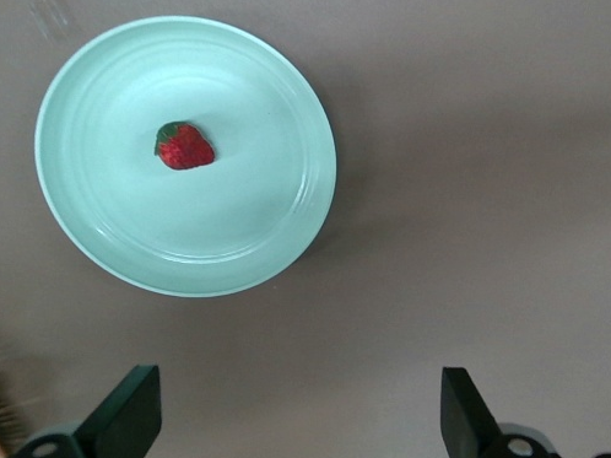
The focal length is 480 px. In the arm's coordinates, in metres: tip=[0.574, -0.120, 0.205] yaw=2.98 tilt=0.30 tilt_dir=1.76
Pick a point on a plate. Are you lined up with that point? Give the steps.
Plate: pixel (215, 229)
Where the gripper would land: (288, 182)
Gap right in the image ≈ -0.057 m
Gap up in the image ≈ -0.034 m
Image right, in the arm's axes = (cos(yaw), sin(yaw)) = (cos(2.98), sin(2.98)) = (-0.987, 0.161)
Image up, in the arm's axes = (-sin(yaw), cos(yaw)) = (-0.161, -0.987)
Move = gap right * image right + gap up * image up = -0.057 * (-0.987, 0.161) + (-0.034) * (-0.161, -0.987) = (0.062, 0.024) m
New position = tip + move = (0.574, -0.120) + (0.062, 0.024) = (0.636, -0.096) m
Length of the move = sqrt(0.062^2 + 0.024^2) = 0.066 m
Lined up (within 0.02 m)? 0.066 >= 0.02, so no
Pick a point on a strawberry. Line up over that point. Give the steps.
Strawberry: pixel (183, 147)
Where the gripper would land: (288, 182)
Gap right in the image ≈ -0.068 m
Gap up in the image ≈ 0.036 m
Image right, in the arm's axes = (cos(yaw), sin(yaw)) = (cos(2.98), sin(2.98)) = (-0.987, 0.161)
Image up, in the arm's axes = (-sin(yaw), cos(yaw)) = (-0.161, -0.987)
Move = gap right * image right + gap up * image up = -0.068 * (-0.987, 0.161) + 0.036 * (-0.161, -0.987) = (0.061, -0.046) m
New position = tip + move = (0.574, -0.120) + (0.061, -0.046) = (0.635, -0.166) m
Length of the move = sqrt(0.061^2 + (-0.046)^2) = 0.076 m
Lined up to begin with (within 0.02 m)? 0.076 >= 0.02, so no
